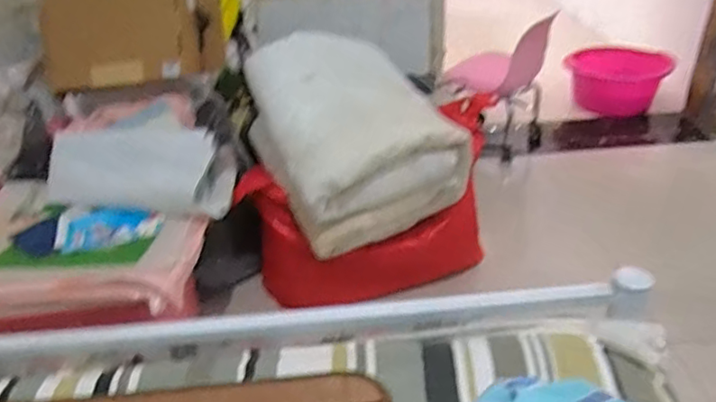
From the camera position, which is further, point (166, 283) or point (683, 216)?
point (683, 216)

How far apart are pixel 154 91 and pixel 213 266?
0.47 metres

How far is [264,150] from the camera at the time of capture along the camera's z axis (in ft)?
4.58

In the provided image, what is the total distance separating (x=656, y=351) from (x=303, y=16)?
4.593 feet

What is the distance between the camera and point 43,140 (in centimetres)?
142.2

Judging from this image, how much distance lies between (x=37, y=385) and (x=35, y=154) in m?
0.79

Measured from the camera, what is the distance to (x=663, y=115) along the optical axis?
2501 mm

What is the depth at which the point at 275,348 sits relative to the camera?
82.4 cm

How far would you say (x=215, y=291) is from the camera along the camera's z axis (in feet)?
5.09

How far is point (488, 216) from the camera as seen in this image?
2.25 meters

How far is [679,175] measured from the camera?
236.9cm

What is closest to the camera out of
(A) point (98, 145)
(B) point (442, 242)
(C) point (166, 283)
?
(C) point (166, 283)

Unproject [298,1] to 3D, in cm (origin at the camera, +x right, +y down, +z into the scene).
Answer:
(-18.1, -61.1, 180.9)

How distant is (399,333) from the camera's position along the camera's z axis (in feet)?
2.75

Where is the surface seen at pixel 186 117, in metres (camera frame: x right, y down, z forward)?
(-0.412, -0.200, 1.419)

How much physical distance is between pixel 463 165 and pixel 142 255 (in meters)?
0.69

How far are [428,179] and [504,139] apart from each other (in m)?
0.99

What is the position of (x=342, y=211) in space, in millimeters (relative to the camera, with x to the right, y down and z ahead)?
(-33, 22, 1253)

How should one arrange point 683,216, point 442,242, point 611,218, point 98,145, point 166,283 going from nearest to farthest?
1. point 166,283
2. point 98,145
3. point 442,242
4. point 683,216
5. point 611,218

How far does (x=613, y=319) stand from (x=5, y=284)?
3.362ft

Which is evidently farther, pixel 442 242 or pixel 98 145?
pixel 442 242

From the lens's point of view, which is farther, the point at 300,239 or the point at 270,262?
the point at 270,262

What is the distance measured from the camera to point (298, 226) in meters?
1.33
